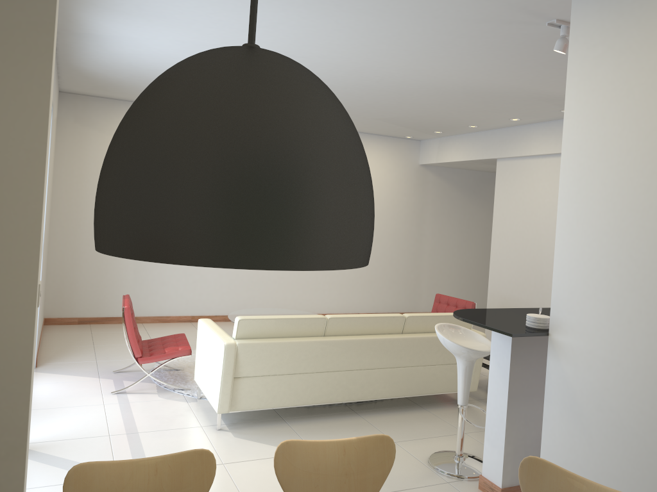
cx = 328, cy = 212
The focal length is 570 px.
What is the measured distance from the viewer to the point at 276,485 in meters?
3.70

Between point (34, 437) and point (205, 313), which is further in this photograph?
point (205, 313)

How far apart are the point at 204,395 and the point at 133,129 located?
4.25m

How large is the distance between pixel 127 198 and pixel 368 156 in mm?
8847

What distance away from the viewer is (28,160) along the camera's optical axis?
2.44 m

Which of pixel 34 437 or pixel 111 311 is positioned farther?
pixel 111 311

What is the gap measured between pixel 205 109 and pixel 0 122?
1824 millimetres

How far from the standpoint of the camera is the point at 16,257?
7.98ft

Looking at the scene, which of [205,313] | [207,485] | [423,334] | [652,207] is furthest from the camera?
[205,313]

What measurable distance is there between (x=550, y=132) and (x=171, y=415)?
18.7ft

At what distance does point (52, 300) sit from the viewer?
7762 mm

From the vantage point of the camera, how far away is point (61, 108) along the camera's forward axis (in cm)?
773

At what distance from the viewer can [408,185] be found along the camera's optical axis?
33.1 ft

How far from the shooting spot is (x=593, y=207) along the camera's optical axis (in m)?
2.99

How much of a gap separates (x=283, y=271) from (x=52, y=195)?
11.7ft

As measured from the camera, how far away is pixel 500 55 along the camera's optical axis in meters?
4.69

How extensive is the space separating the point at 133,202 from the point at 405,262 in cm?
933

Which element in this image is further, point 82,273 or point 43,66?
point 82,273

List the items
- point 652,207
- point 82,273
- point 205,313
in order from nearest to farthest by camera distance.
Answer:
point 652,207
point 82,273
point 205,313

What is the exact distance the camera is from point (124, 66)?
19.8ft

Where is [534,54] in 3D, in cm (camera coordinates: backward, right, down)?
(-459, 167, -128)

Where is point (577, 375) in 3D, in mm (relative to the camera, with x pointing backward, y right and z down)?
(-3020, 1322, 866)

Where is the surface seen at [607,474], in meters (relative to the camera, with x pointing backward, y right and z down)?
(-2.82, 1.38, 1.30)
